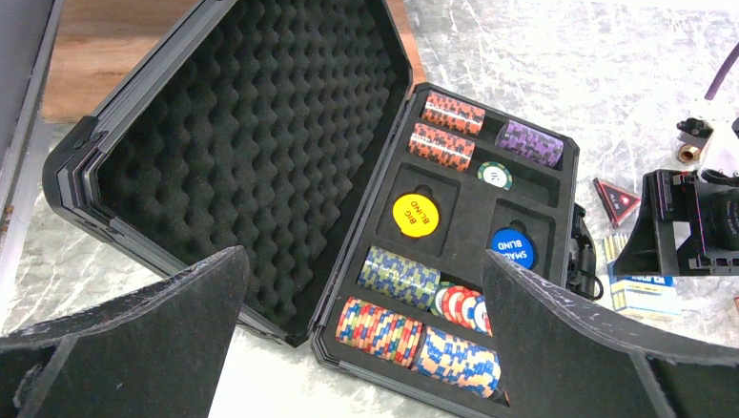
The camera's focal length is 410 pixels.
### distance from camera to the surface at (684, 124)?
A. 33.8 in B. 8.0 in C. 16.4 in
C.

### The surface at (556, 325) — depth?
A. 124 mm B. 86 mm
B.

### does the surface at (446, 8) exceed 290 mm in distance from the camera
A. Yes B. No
A.

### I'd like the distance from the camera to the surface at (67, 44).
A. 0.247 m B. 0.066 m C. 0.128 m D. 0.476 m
D.

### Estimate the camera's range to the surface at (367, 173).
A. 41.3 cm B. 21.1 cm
A.

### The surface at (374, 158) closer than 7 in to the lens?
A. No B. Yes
A.

